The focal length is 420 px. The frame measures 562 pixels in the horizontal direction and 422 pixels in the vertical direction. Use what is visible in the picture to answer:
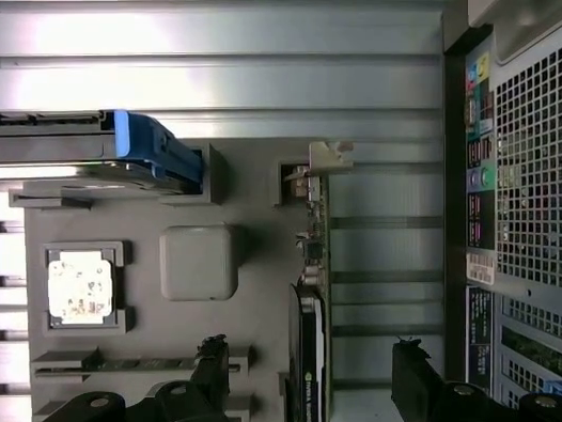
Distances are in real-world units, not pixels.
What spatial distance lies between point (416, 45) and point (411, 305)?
0.621 feet

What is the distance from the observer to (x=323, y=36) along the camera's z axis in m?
0.307

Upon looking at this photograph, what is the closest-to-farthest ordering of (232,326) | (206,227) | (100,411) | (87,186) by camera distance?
(100,411), (206,227), (87,186), (232,326)

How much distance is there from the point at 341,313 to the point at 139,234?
15.7cm

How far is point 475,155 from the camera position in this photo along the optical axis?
0.275 meters

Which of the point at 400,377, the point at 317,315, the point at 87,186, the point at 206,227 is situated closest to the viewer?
the point at 400,377

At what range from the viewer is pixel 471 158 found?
282 millimetres

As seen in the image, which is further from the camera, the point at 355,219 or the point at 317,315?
the point at 355,219

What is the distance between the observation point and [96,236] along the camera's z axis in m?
0.300

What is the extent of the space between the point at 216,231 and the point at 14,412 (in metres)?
0.265

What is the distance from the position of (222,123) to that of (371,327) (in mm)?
185

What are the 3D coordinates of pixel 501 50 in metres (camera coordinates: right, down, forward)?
(0.129, -0.094, 0.246)

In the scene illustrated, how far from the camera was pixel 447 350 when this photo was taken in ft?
0.950

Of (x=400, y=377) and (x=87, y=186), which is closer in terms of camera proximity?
(x=400, y=377)

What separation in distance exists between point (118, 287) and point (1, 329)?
0.327ft

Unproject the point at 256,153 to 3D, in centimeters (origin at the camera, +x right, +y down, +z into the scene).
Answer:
(-1.7, -4.1, 30.3)

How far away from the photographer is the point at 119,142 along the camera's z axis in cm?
14.3

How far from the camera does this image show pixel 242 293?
0.987 ft

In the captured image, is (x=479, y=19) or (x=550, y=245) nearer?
(x=550, y=245)

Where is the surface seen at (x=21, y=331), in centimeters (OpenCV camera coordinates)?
(-19.1, 8.9, 30.7)

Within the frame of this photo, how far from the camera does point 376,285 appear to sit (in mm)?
306

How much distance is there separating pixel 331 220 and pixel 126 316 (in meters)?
0.159

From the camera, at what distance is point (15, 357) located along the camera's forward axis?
305mm
